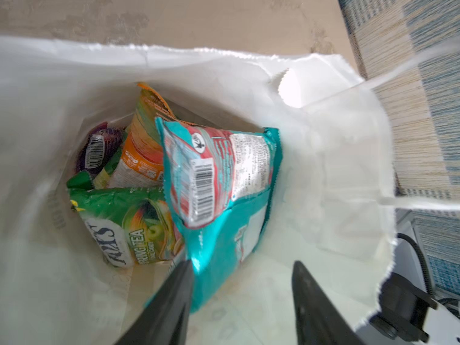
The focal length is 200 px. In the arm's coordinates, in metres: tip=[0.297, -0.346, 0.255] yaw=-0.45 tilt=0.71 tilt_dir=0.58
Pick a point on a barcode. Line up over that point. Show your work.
Barcode: pixel (94, 151)
Where the gripper would land: (213, 248)
Gap right in the picture ≈ -0.092 m
Gap up in the picture ≈ 0.070 m
Picture right, in the arm's axes = (cos(yaw), sin(yaw)) = (cos(-0.45), sin(-0.45)) = (0.900, -0.435)
Picture up, in the arm's axes = (-sin(yaw), cos(yaw)) = (0.435, 0.900)
Move = gap right × picture right + gap up × picture up = -0.092 × (0.900, -0.435) + 0.070 × (0.435, 0.900) = (-0.052, 0.103) m
Target = tip + move = (0.297, -0.346) + (-0.052, 0.103) = (0.245, -0.243) m
Distance to move = √((-0.052)² + 0.103²) = 0.115 m
Lined up before moving (within 0.02 m)? 0.115 ≥ 0.02, so no
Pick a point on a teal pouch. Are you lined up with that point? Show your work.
Teal pouch: pixel (222, 165)
Where the gripper would land: (213, 248)
Gap right in the picture ≈ 0.006 m
Gap up in the picture ≈ 0.050 m
Picture right, in the arm's axes = (cos(yaw), sin(yaw)) = (cos(-0.45), sin(-0.45)) = (0.900, -0.435)
Picture up, in the arm's axes = (-sin(yaw), cos(yaw)) = (0.435, 0.900)
Move = gap right × picture right + gap up × picture up = 0.006 × (0.900, -0.435) + 0.050 × (0.435, 0.900) = (0.027, 0.042) m
Target = tip + move = (0.297, -0.346) + (0.027, 0.042) = (0.324, -0.304) m
Distance to move = √(0.027² + 0.042²) = 0.050 m
Lined up (within 0.02 m)? 0.050 ≥ 0.02, so no
